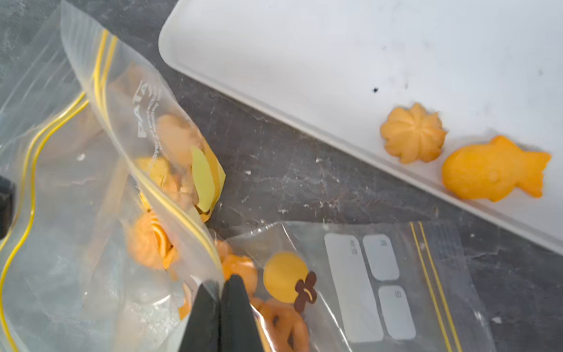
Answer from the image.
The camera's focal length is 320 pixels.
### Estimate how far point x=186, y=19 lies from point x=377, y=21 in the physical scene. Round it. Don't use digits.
Eighteen centimetres

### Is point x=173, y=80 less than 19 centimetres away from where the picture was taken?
No

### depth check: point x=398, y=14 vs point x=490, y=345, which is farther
Point x=398, y=14

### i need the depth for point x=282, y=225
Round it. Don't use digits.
Twenty-seven centimetres

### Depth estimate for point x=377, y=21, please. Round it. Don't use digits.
Twenty-nine centimetres

